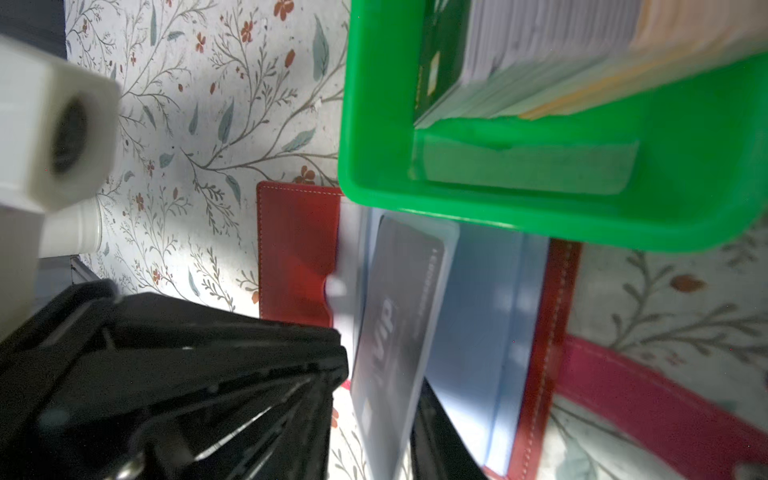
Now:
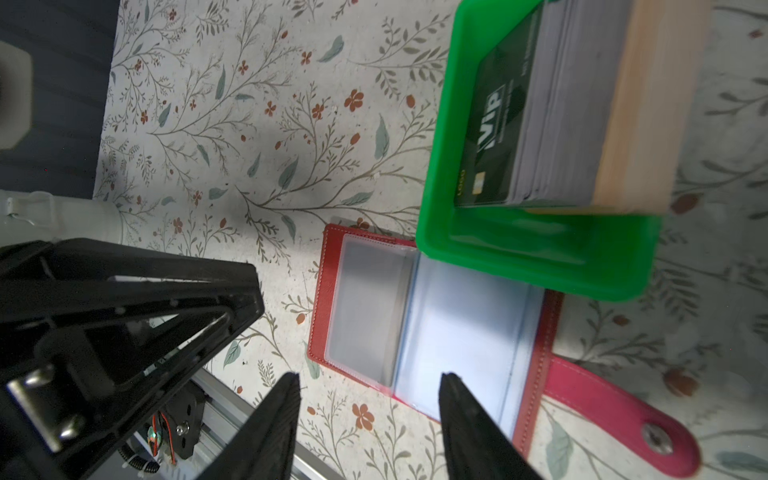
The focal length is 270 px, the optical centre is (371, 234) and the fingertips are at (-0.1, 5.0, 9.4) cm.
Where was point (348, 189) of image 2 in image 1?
[288, 129]
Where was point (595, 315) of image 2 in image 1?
[637, 277]
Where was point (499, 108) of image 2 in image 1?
out of view
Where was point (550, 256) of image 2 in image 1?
[563, 187]
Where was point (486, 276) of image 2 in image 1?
[447, 222]
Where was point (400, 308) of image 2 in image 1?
[352, 280]
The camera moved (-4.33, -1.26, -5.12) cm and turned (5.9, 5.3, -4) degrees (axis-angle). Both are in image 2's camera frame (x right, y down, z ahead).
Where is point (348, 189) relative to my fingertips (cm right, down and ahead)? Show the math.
In image 1: (288, 129)
Lens distortion: small
Without the rotation = (288, 129) rotated by (-5.9, -5.3, 4) degrees = (270, 151)
Disparity in x = 270 - 348 = -78 px
Pixels from centre = 270 - 371 = -101 px
Depth = (focal length * move right - pixels from centre * move ahead) / disparity = (270 * (-4.33) - (-101) * (-5.12)) / (-78) = (-1169.1 - 517.12) / (-78) = -1686.22 / (-78) = 21.6 cm
Right of the camera: about -1.8 cm
Down from the camera: about -3.4 cm
Offset = (right, down, depth) - fingertips = (-1.8, -3.4, 21.6) - (-0.1, 5.0, 9.4) = (-1.7, -8.4, 12.2) cm
Is that point where the fingertips would close? no
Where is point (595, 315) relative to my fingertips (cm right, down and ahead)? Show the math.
In image 1: (637, 277)
Lens distortion: small
Without the rotation = (637, 277) rotated by (-5.9, -5.3, 4) degrees = (593, 318)
Disparity in y = 318 - 315 = 3 px, too small to triangulate
Estimated depth: about 14.3 cm
Right of the camera: about 11.9 cm
Down from the camera: about 4.0 cm
Offset = (right, down, depth) - fingertips = (11.9, 4.0, 14.3) - (-0.1, 5.0, 9.4) = (12.0, -1.0, 4.9) cm
Is that point where the fingertips would close? no
